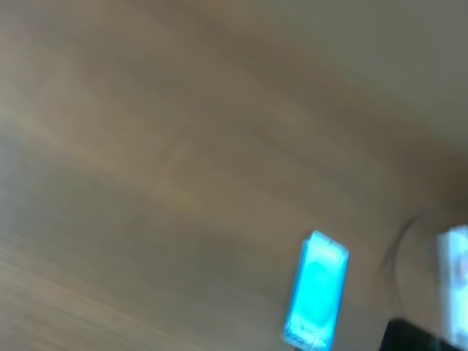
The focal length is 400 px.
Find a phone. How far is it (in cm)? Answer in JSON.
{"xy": [309, 326], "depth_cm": 50.2}
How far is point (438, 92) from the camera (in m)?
0.685
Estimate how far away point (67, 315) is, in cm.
38.9
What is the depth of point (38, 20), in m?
0.477
